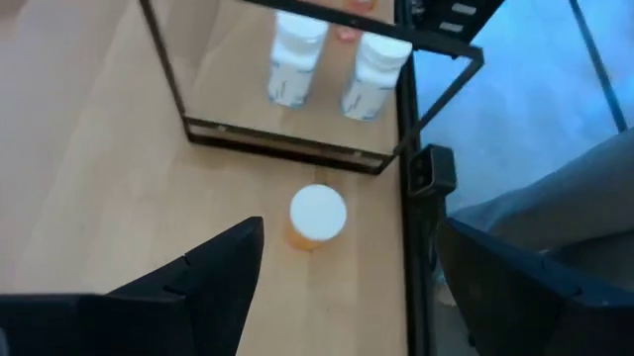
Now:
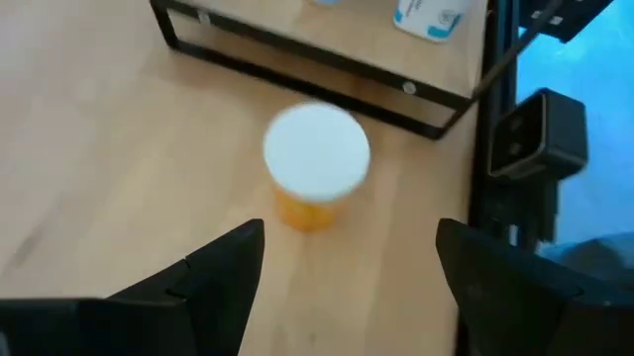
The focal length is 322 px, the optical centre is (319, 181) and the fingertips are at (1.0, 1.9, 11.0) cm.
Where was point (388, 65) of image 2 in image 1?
[344, 143]
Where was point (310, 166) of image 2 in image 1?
[317, 224]
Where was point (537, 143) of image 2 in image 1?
[431, 178]
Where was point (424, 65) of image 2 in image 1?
[364, 139]
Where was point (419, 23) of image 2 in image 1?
[357, 114]
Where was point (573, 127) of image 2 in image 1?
[447, 165]
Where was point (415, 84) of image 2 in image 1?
[361, 152]
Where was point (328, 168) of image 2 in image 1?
[326, 223]
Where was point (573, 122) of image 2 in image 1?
[447, 162]
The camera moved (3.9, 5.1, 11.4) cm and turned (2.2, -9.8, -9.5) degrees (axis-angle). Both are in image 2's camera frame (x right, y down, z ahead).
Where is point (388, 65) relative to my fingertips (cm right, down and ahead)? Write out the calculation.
In image 1: (344, 143)
Lens distortion: small
Without the rotation = (344, 143) rotated by (-2.2, 9.8, 9.5) degrees = (405, 164)
Shift in y = 164 − 65 = 99 px
Pixels from centre = 164 − 181 = -17 px
Depth = (focal length × move down − pixels from centre × move ahead) ÷ shift = (322 × 5.1 − (-17) × 11.4) ÷ 99 = (1642.2 − (-193.8)) ÷ 99 = 1836 ÷ 99 = 18.5 cm
Right of the camera = (x − centre x) × depth ÷ focal length = (388 − 319) × 18.5 ÷ 322 = 4.0 cm
Down from the camera = (y − centre y) × depth ÷ focal length = (65 − 181) × 18.5 ÷ 322 = -6.7 cm
From the fingertips = (right, down, depth) − fingertips = (4.0, -6.7, 18.5) − (1.0, 1.9, 11.0) = (3.0, -8.6, 7.5) cm
Would the fingertips close on that exact spot? no
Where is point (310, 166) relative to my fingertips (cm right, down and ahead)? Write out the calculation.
In image 1: (317, 224)
Lens distortion: small
Without the rotation = (317, 224) rotated by (-2.2, 9.8, 9.5) degrees = (364, 241)
Shift in y = 241 − 166 = 75 px
Pixels from centre = 241 − 181 = 60 px
Depth = (focal length × move down − pixels from centre × move ahead) ÷ shift = (322 × 5.1 − 60 × 11.4) ÷ 75 = (1642.2 − 684) ÷ 75 = 958.2 ÷ 75 = 12.8 cm
Right of the camera = (x − centre x) × depth ÷ focal length = (310 − 319) × 12.8 ÷ 322 = -0.4 cm
Down from the camera = (y − centre y) × depth ÷ focal length = (166 − 181) × 12.8 ÷ 322 = -0.6 cm
From the fingertips = (right, down, depth) − fingertips = (-0.4, -0.6, 12.8) − (1.0, 1.9, 11.0) = (-1.4, -2.5, 1.8) cm
Would the fingertips close on that exact spot? no
